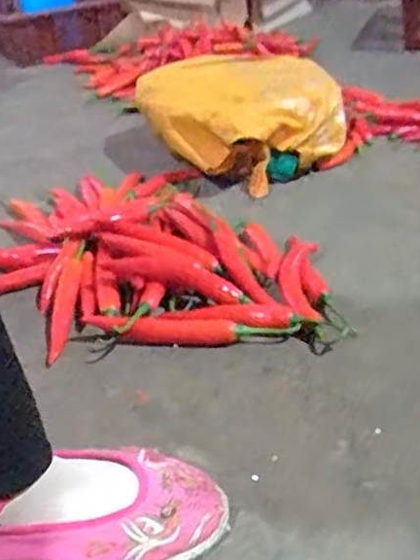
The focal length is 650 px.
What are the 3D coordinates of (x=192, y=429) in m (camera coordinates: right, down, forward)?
(-0.014, 0.119, 0.516)

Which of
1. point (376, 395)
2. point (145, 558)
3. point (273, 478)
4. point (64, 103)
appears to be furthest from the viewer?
point (64, 103)

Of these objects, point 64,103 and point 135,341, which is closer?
point 135,341

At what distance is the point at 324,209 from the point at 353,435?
402mm

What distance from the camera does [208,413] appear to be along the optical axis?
0.53 metres

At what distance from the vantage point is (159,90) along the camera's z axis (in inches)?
38.79

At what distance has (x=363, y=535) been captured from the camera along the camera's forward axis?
0.44 m

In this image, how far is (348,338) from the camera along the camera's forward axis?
0.59 metres

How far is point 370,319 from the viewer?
25.08 inches

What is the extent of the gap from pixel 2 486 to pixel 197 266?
0.32m

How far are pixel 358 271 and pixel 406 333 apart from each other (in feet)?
0.37

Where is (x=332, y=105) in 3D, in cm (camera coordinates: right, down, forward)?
(16.9, -24.0, 91.0)

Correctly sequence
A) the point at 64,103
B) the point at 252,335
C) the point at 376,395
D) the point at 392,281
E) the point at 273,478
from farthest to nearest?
the point at 64,103
the point at 392,281
the point at 252,335
the point at 376,395
the point at 273,478

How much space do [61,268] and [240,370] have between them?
0.24 m

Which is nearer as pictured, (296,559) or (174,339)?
(296,559)

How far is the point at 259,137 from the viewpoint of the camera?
0.83 metres

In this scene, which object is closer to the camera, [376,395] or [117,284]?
[376,395]

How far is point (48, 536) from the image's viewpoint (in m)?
0.40

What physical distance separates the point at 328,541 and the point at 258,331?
0.700ft

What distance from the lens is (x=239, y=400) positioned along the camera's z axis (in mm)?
545

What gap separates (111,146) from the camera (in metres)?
1.08

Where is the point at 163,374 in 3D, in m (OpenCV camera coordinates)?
(-0.041, 0.085, 0.574)

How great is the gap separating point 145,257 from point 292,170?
1.009 feet
